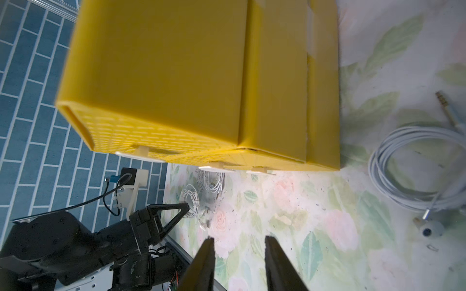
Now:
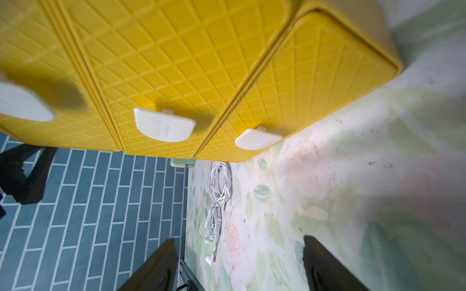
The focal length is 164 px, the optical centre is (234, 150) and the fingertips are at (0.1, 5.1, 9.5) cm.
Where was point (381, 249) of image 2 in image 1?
[312, 244]
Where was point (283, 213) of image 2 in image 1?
[264, 214]
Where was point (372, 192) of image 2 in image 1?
[314, 218]
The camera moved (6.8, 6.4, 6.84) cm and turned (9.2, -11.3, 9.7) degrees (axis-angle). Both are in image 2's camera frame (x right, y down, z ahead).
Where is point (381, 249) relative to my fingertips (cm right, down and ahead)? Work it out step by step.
In image 1: (312, 244)
Lens distortion: small, but non-square pixels can throw off triangulation
Depth by eye ≈ 9.1 cm
Right of the camera ≈ 8.2 cm
Down from the camera ≈ 5.1 cm
From the fingertips = (right, down, depth) - fingertips = (8.2, 5.1, 9.1) - (0.1, 5.1, 9.5) = (8.1, 0.0, -0.4) cm
If I closed now, would that point be between the fingertips? no
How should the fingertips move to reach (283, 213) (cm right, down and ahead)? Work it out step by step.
In image 1: (264, 214)
Lens distortion: small
Corrected for the turn = (264, 214) rotated by (-9.2, 11.3, -9.7) degrees = (318, 242)
Disparity in x = 318 - 283 = 35 px
Pixels from centre = 318 - 234 = 84 px
Depth = (focal length * move right - pixels from centre * move ahead) / disparity = (164 * 6.8 - 84 * 6.84) / 35 = (1115.2 - 574.56) / 35 = 540.64 / 35 = 15.4 cm
Right of the camera ≈ 4.5 cm
Down from the camera ≈ 5.4 cm
From the fingertips = (right, down, depth) - fingertips = (4.5, 5.4, 15.4) - (0.1, 5.1, 9.5) = (4.4, 0.3, 5.9) cm
If I closed now, would that point be between the fingertips? no
